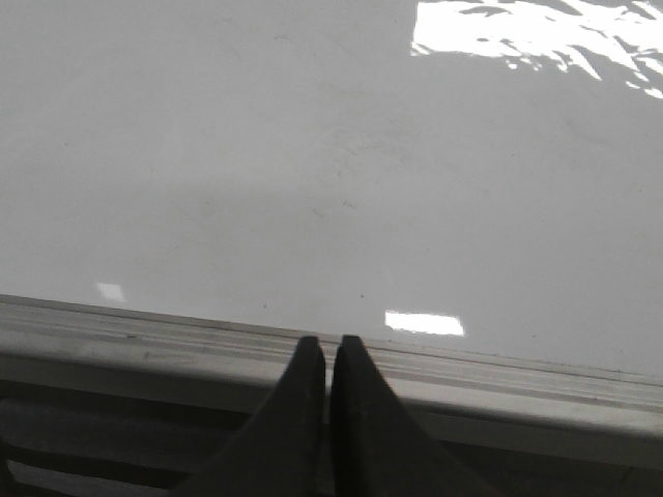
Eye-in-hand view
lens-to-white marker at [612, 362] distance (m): no white marker in this image
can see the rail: yep
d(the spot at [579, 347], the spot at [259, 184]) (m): 0.126
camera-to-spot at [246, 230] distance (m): 0.187
